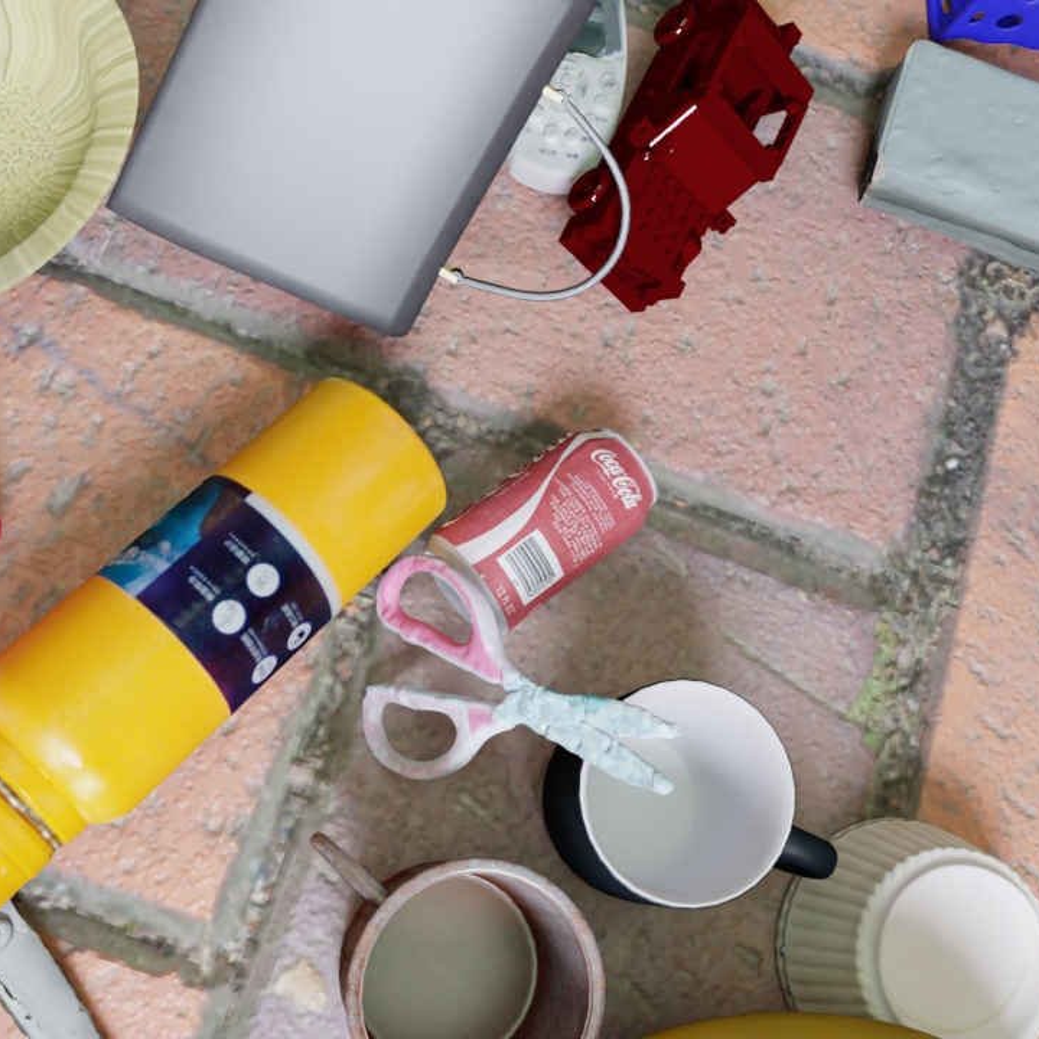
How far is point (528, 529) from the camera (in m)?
0.550
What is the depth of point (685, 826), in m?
0.497
